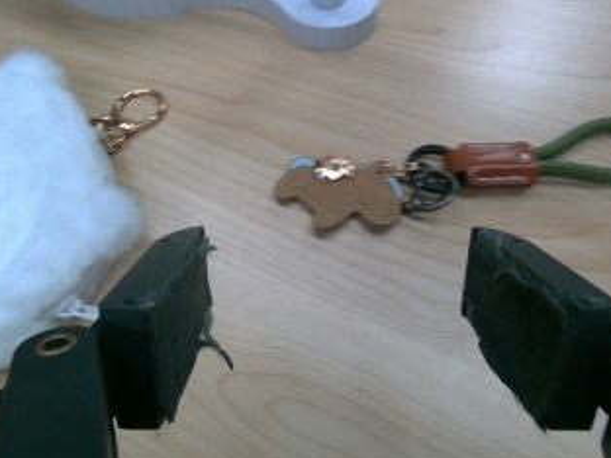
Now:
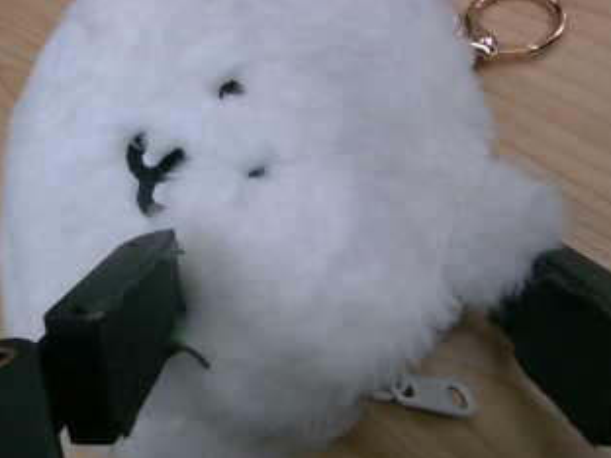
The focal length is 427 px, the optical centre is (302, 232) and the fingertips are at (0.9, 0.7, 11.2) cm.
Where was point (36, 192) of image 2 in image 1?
out of view
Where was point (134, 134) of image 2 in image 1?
out of view
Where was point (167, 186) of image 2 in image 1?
out of view
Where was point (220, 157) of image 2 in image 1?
out of view
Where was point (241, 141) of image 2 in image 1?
out of view
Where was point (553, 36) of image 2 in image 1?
[157, 112]
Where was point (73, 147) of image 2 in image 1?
out of view
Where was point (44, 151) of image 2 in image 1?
out of view
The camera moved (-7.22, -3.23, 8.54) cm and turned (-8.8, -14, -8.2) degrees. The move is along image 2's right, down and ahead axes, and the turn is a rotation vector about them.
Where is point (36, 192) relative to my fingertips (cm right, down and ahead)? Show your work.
Same point in image 1: out of view, so can't triangulate
Depth by eye ≈ 11.2 cm
Right of the camera = (x - centre x) * depth / focal length = (36 - 302) * 11.2 / 427 = -7.0 cm
Down from the camera = (y - centre y) * depth / focal length = (192 - 232) * 11.2 / 427 = -1.0 cm
From the fingertips = (right, down, depth) - fingertips = (-7.0, -1.0, 11.2) - (0.9, 0.7, 11.2) = (-7.9, -1.7, 0.0) cm
Between the fingers? no
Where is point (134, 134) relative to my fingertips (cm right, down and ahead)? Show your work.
Same point in image 1: out of view, so can't triangulate
Depth by eye ≈ 11.5 cm
Right of the camera = (x - centre x) * depth / focal length = (134 - 302) * 11.5 / 427 = -4.5 cm
Down from the camera = (y - centre y) * depth / focal length = (134 - 232) * 11.5 / 427 = -2.6 cm
From the fingertips = (right, down, depth) - fingertips = (-4.5, -2.6, 11.5) - (0.9, 0.7, 11.2) = (-5.4, -3.3, 0.3) cm
Between the fingers? no
